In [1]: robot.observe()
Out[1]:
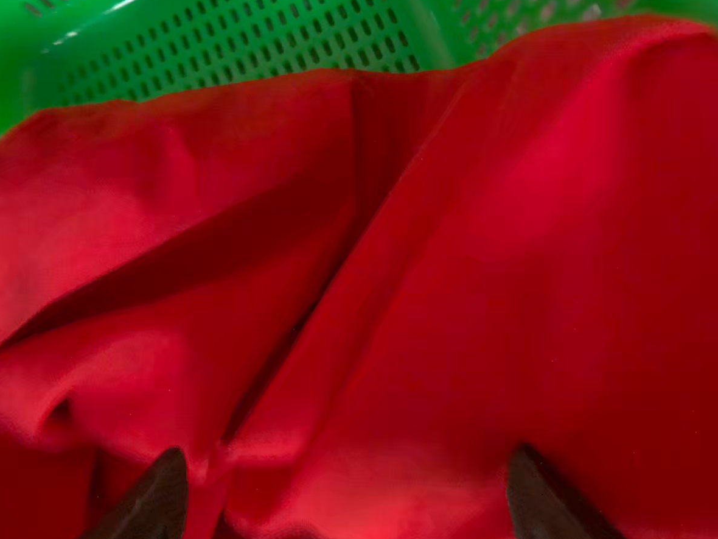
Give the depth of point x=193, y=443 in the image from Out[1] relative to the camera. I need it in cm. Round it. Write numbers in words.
eleven centimetres
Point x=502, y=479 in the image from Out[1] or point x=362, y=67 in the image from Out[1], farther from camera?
point x=362, y=67 in the image from Out[1]
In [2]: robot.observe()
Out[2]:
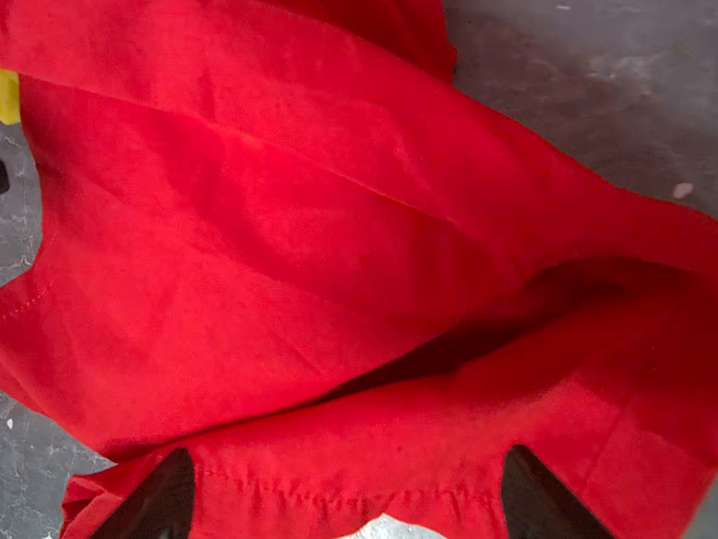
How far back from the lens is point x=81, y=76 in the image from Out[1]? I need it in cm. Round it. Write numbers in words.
nineteen centimetres
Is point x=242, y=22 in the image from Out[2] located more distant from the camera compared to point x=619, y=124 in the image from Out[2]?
no
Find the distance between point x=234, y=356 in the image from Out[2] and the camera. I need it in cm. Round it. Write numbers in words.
sixteen centimetres
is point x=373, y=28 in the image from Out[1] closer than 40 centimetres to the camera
yes
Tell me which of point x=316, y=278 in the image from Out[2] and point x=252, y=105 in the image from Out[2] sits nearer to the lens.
point x=252, y=105 in the image from Out[2]
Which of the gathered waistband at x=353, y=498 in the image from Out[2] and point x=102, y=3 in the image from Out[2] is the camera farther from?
the gathered waistband at x=353, y=498 in the image from Out[2]
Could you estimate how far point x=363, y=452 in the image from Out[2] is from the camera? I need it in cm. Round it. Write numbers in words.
sixteen centimetres
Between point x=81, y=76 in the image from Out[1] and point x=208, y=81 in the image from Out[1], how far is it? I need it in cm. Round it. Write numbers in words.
six centimetres
